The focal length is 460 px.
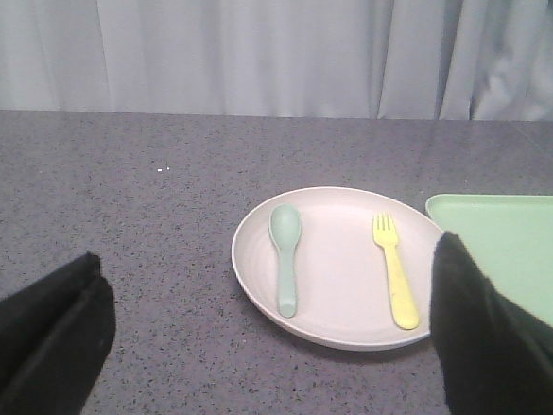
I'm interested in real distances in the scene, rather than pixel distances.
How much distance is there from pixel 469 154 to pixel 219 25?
0.421 meters

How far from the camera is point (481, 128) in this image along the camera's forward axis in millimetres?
774

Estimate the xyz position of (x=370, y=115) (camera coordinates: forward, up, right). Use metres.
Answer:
(0.795, 0.159, 0.162)

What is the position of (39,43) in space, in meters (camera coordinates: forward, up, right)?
(0.690, 0.244, -0.352)

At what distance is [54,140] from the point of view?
2.214 feet

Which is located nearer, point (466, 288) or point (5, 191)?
point (466, 288)

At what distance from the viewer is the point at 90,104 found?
0.751 m

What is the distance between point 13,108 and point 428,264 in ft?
2.217

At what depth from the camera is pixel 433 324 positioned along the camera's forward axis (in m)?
0.100

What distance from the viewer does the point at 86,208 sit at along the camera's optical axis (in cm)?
54.4

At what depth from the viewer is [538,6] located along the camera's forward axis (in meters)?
0.696

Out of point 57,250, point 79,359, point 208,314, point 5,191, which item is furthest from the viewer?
point 5,191

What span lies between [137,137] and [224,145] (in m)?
0.131

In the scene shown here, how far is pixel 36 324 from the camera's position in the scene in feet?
0.248

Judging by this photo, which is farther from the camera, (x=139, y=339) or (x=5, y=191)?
(x=5, y=191)

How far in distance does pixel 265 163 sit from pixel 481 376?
1.883 ft

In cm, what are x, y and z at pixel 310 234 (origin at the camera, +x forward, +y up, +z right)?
(50.9, -3.0, 3.7)

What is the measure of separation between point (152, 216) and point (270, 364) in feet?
0.783

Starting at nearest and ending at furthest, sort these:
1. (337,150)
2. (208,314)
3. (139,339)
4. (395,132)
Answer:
(139,339), (208,314), (337,150), (395,132)

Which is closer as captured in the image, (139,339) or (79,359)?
(79,359)

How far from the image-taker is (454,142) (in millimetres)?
727

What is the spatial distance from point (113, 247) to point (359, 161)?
1.161 feet

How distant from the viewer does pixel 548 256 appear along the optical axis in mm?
499
